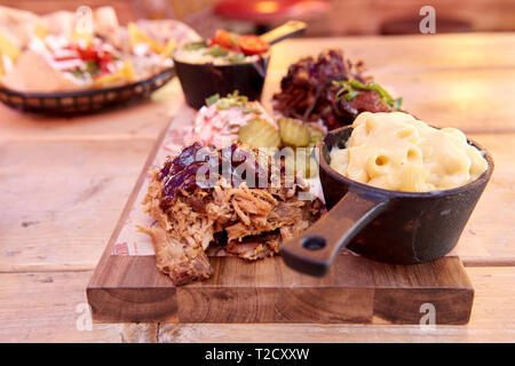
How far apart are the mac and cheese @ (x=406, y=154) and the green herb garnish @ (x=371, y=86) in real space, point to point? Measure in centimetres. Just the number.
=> 19.5
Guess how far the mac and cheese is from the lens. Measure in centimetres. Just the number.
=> 47.2
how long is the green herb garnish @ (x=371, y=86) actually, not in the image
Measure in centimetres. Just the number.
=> 6.0
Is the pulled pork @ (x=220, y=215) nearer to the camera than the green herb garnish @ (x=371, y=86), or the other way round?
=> pulled pork
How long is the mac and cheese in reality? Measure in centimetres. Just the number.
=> 9.5
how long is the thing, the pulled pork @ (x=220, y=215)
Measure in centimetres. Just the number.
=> 11.5
